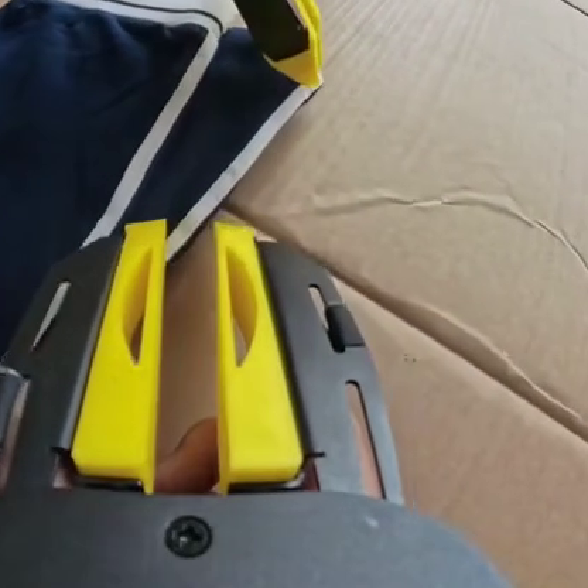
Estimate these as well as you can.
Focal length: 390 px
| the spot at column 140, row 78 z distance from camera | 21.0 cm |
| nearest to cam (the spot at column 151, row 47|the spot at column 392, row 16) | The spot at column 151, row 47 |
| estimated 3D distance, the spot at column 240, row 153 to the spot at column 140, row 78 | 8.5 cm |
